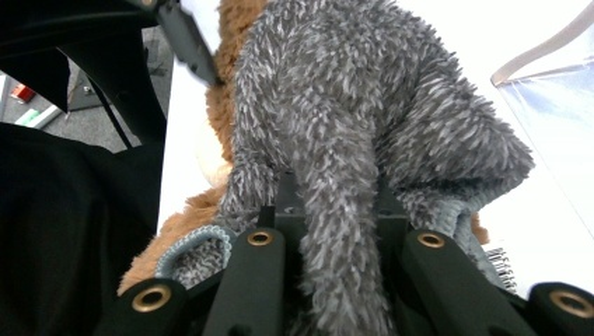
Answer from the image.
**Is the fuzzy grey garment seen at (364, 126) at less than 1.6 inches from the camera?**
no

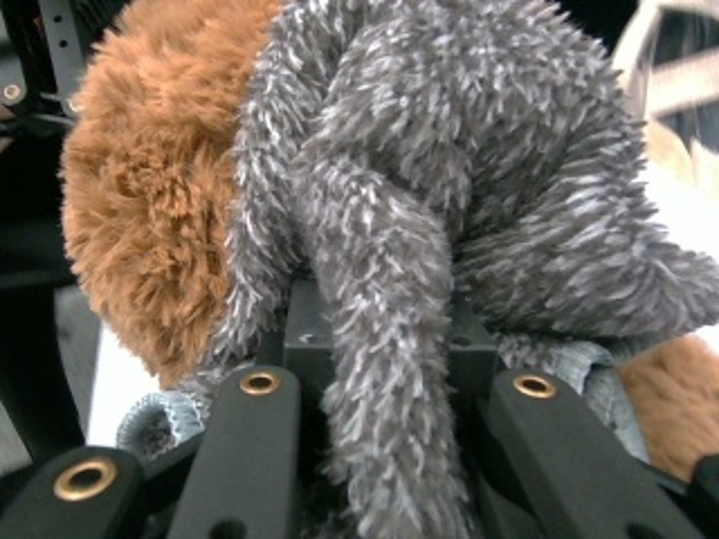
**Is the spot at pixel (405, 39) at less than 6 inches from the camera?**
yes

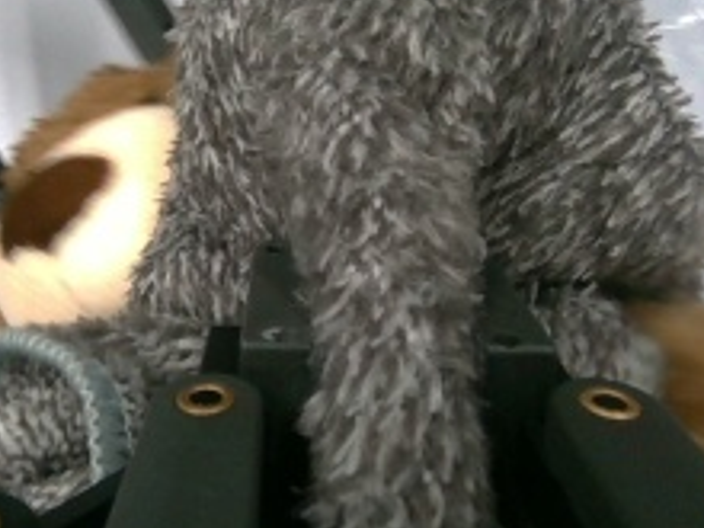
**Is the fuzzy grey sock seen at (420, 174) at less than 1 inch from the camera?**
no

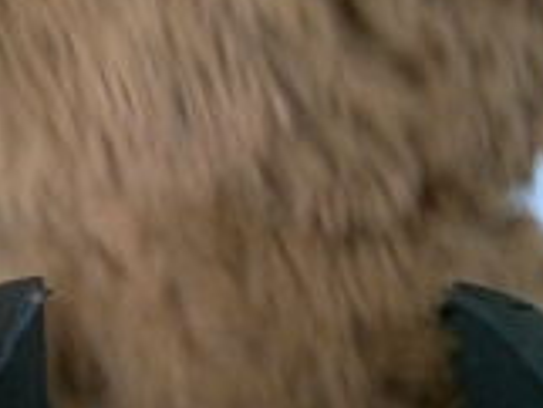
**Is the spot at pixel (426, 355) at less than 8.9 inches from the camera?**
yes

